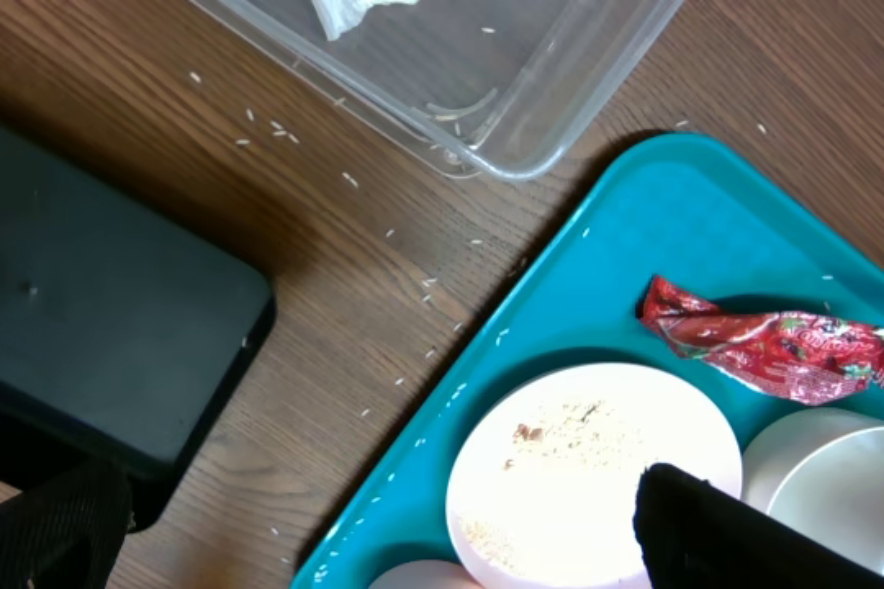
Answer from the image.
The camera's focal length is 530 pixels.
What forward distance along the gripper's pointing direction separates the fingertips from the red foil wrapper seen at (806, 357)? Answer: Roughly 18.2 centimeters.
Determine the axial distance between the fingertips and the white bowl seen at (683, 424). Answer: 18.9 centimeters forward.
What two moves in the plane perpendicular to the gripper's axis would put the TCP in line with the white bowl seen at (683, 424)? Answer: 18.5 centimeters right, 14.4 centimeters down.
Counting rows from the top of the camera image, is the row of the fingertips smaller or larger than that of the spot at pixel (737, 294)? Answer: Larger.
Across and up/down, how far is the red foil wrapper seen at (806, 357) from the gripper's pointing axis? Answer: 23.8 centimeters right, 9.0 centimeters down.
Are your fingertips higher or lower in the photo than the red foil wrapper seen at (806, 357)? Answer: Lower.
